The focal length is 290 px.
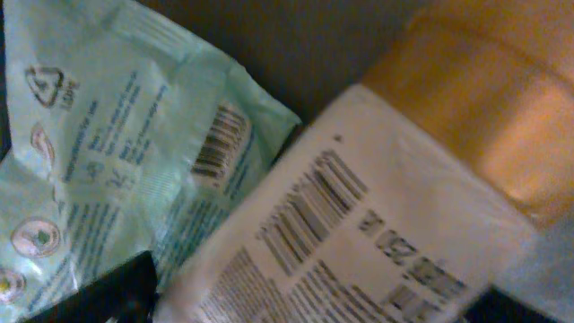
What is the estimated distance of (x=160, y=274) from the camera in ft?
0.319

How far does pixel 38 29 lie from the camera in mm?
81

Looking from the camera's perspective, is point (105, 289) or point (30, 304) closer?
point (105, 289)

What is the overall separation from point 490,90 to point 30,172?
0.415 feet

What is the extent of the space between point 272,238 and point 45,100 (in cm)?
7.7

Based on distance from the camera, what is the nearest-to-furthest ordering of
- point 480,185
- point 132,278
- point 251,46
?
point 480,185
point 132,278
point 251,46

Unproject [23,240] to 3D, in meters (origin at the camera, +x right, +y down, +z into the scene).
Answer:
(-0.085, 0.025, 0.093)

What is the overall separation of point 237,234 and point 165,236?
0.040 meters

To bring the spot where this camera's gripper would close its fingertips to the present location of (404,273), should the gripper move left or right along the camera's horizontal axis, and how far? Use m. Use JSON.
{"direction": "right", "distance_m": 0.024}

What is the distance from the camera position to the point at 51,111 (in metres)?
0.083

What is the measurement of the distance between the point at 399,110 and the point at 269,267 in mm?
44

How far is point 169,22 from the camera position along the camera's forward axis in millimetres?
87

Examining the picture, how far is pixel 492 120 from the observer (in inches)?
2.24

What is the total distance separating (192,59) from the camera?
89mm

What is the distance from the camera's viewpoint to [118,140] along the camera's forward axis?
0.286ft

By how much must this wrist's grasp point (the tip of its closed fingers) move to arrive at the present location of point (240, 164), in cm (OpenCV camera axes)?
(-1.5, -3.3, 0.1)

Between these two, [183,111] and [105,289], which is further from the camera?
[183,111]

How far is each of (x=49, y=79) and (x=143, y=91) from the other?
2.6 centimetres

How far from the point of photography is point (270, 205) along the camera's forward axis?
0.215 feet

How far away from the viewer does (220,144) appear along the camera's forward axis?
0.093 m

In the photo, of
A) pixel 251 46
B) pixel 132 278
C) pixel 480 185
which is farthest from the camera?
pixel 251 46

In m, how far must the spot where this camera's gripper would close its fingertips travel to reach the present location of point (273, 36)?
0.076

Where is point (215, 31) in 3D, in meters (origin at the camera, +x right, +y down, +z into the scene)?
(-0.025, -0.046, 0.102)

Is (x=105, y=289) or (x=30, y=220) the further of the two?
(x=30, y=220)

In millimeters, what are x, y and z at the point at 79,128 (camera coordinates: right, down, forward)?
(-62, -10, 85)
